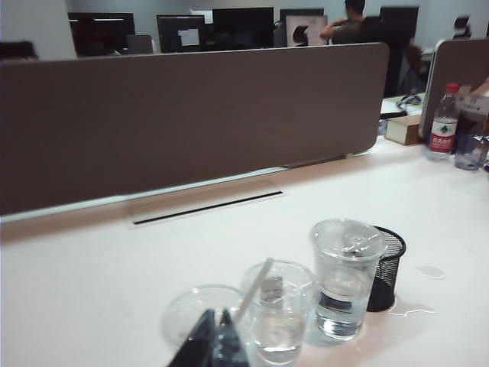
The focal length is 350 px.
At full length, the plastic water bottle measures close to 23.1cm.
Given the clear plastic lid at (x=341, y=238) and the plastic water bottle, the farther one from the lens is the plastic water bottle.
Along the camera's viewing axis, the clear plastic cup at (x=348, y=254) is 41.9cm out.
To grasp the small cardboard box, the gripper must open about 11.2cm.
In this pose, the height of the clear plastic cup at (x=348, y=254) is 15.1cm.
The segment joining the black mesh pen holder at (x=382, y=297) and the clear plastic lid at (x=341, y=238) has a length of 14.6cm.
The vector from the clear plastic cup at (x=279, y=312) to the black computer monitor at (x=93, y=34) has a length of 336.5cm.
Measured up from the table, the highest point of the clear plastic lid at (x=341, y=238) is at 15.1cm.
